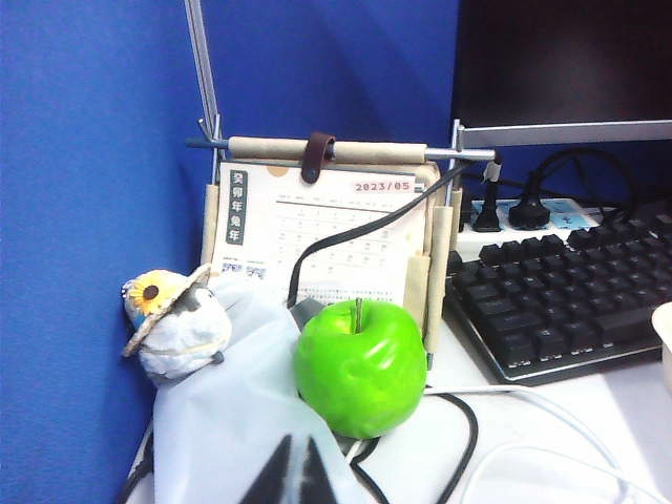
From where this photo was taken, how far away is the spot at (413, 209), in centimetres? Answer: The depth is 34.5 cm.
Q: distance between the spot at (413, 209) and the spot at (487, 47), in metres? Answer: Roughly 0.139 m in a straight line.
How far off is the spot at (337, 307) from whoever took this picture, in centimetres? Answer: That's 30.3 cm.
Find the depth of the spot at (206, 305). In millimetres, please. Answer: Roughly 297 mm.
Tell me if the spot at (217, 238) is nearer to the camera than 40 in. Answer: Yes
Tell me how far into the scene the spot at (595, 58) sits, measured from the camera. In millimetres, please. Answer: About 367 mm from the camera.
